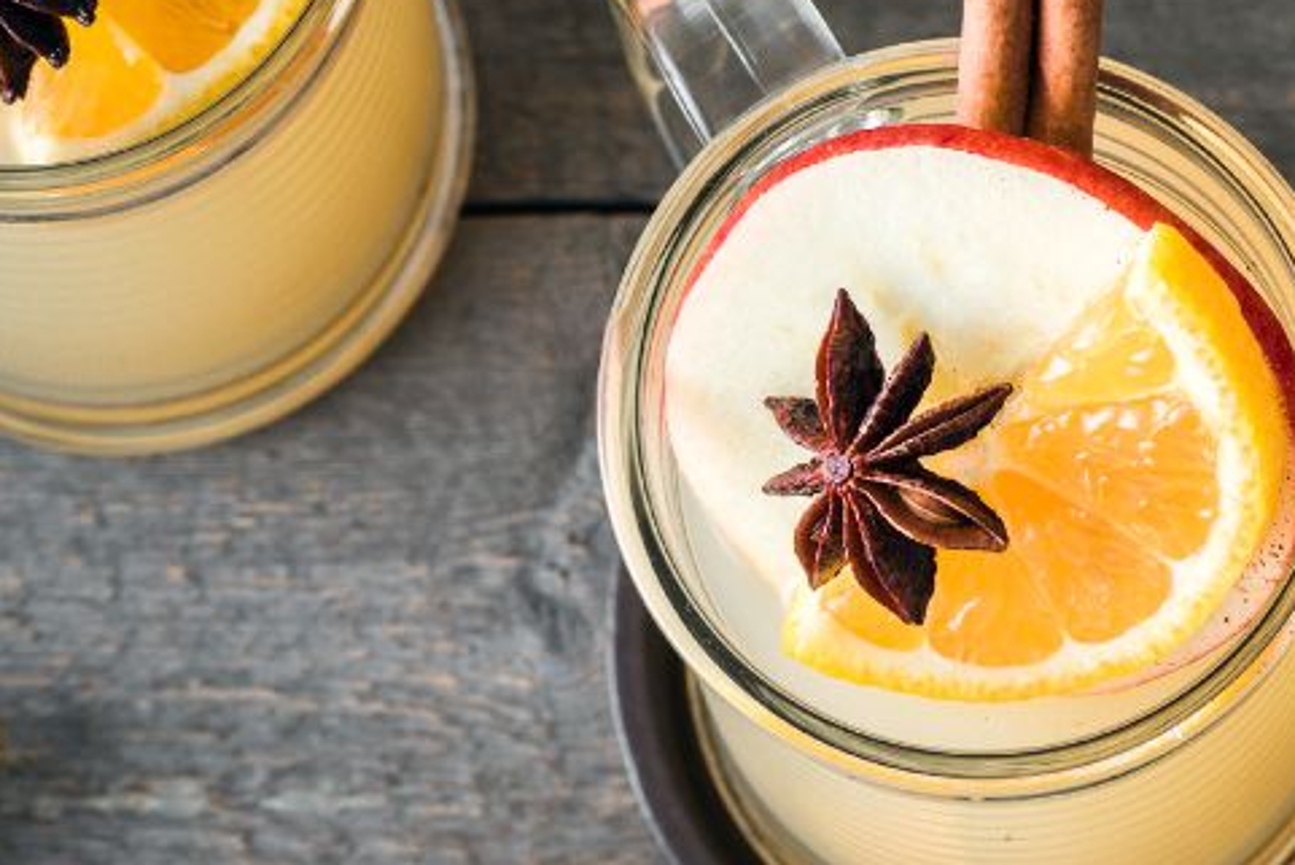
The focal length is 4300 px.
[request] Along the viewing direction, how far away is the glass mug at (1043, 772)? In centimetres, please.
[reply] Estimated at 43.3 cm.
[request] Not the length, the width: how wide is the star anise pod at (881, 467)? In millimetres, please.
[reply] Roughly 24 mm.
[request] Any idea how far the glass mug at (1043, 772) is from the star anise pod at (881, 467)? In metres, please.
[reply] Around 0.040 m, point to point.
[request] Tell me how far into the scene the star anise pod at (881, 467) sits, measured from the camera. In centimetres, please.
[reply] It's roughly 41.4 cm from the lens.
